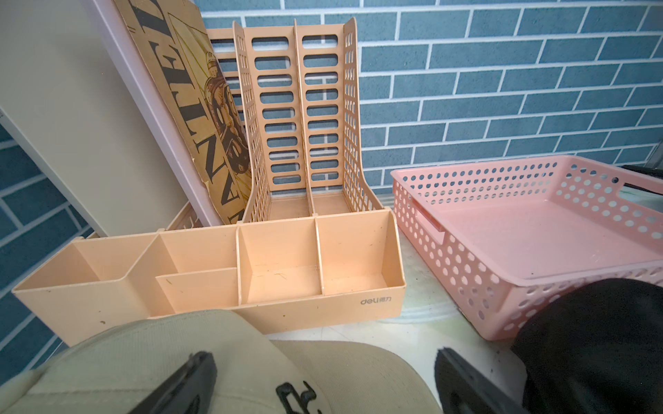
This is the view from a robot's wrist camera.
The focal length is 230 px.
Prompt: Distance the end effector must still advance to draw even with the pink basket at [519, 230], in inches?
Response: Ignoring sideways offset, the pink basket at [519, 230] is ahead of the fingertips along the gripper's pointing direction by 10.5 in.

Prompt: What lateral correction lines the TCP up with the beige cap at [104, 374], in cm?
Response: I need to move sideways to line up with the beige cap at [104, 374], and the move is 8.7 cm left.

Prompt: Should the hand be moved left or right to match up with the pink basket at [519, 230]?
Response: To reach the pink basket at [519, 230], the hand has to go right.

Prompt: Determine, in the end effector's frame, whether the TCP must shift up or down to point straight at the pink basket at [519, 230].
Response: For pointing at the pink basket at [519, 230], the required vertical shift in the gripper frame is down.

